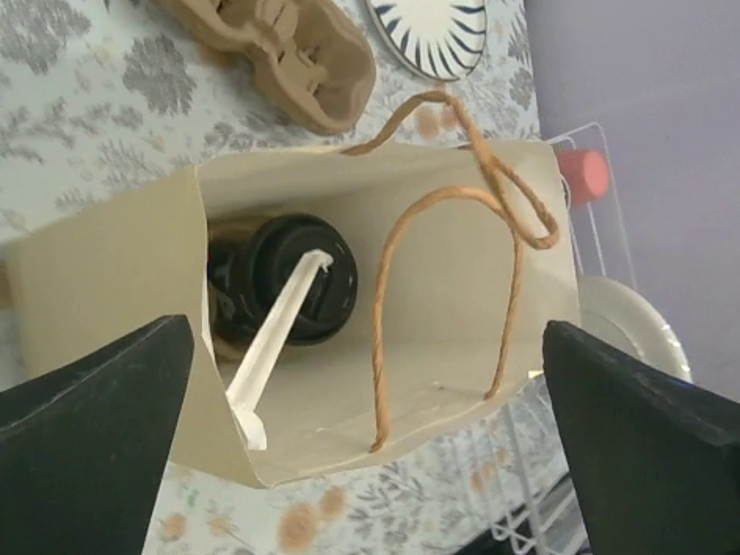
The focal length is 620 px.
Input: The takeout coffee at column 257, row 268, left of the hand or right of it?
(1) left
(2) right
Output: 1
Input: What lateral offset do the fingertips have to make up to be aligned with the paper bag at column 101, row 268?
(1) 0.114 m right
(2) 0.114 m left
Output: 2
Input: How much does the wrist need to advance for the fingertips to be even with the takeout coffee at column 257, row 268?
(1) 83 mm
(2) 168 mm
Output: 2
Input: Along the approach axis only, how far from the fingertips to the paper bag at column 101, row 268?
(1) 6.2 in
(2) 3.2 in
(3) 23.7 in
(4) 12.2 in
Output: 2
